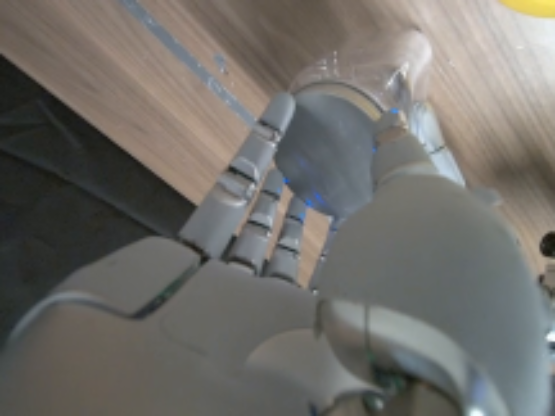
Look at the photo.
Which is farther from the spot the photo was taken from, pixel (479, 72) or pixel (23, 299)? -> Pixel (23, 299)
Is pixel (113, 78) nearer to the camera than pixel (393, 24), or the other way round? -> Pixel (393, 24)
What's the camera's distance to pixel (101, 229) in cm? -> 41.8 cm
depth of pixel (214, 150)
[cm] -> 35.5 cm
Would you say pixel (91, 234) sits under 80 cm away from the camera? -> Yes
